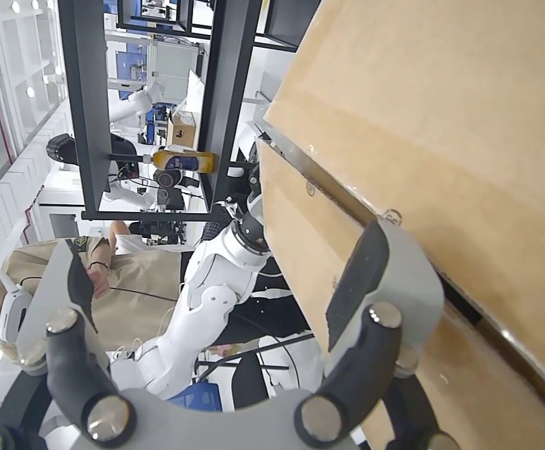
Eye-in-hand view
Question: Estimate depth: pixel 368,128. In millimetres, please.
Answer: About 139 mm from the camera.

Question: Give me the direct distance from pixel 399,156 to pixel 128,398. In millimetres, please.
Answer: Just about 126 mm.

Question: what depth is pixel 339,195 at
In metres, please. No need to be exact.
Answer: Estimated at 0.15 m.

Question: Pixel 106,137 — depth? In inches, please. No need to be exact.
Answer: The camera is 31 in from pixel 106,137.

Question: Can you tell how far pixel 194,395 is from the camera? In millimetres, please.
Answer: It's roughly 1489 mm from the lens.

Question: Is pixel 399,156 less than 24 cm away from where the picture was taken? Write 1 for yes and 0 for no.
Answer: 1

